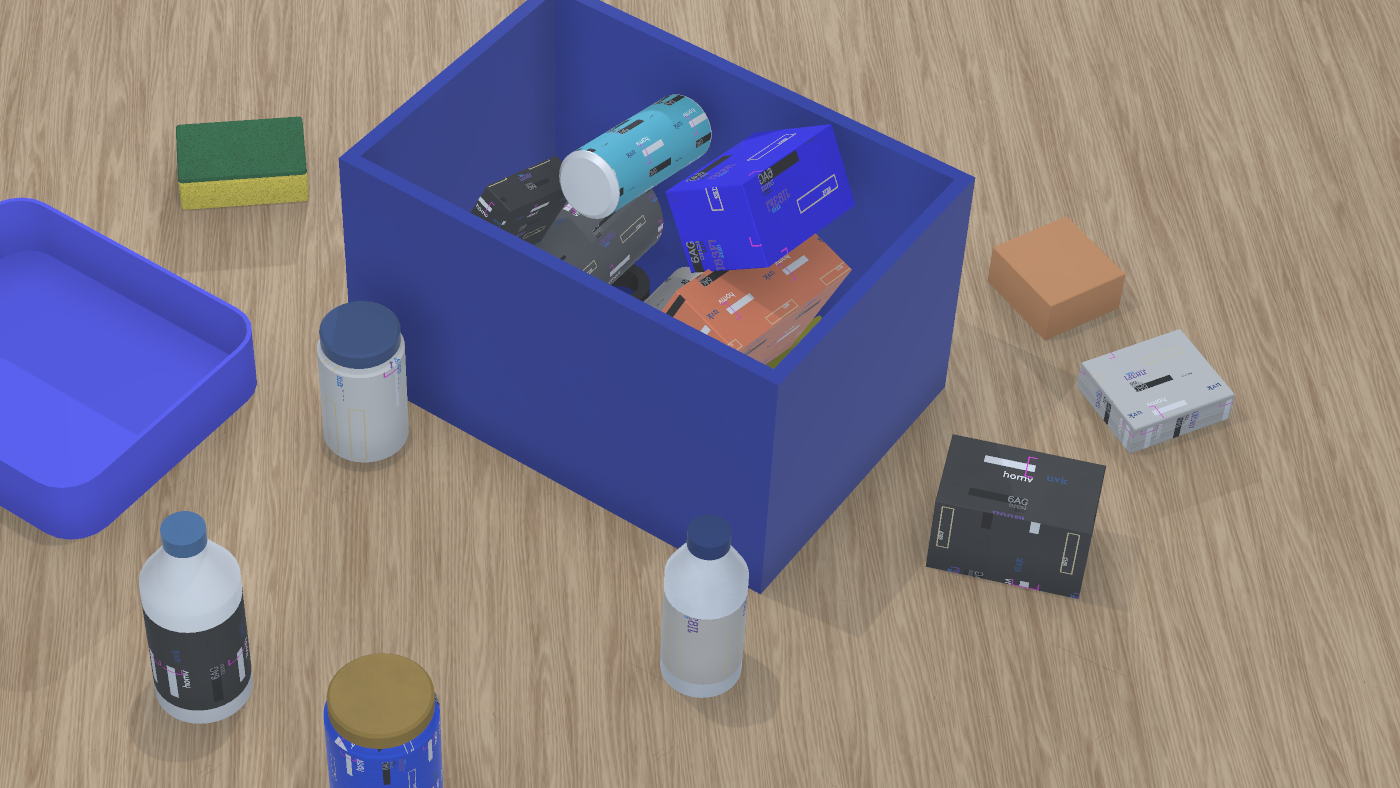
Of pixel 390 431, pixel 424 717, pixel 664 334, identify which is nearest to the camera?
pixel 424 717

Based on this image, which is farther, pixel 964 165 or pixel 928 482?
pixel 964 165

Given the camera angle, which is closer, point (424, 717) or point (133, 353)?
point (424, 717)

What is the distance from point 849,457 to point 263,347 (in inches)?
18.65

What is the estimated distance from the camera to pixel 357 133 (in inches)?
96.47

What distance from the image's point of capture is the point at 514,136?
2291 mm

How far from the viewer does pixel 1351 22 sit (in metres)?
2.605

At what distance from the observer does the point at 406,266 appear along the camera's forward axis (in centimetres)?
213.3

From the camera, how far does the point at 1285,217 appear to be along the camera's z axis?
2.424m

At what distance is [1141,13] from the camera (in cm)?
260.2

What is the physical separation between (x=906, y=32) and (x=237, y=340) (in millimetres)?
688

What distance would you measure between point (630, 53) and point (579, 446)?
316 mm

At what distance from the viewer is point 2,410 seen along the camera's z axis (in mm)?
2213

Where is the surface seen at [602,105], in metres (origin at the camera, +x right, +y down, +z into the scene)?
(-0.077, -0.227, 2.293)

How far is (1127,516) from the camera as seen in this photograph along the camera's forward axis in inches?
86.13

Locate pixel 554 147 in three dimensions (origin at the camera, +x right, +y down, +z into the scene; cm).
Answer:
(-11.8, -19.9, 235.8)

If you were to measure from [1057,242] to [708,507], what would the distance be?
42.1cm
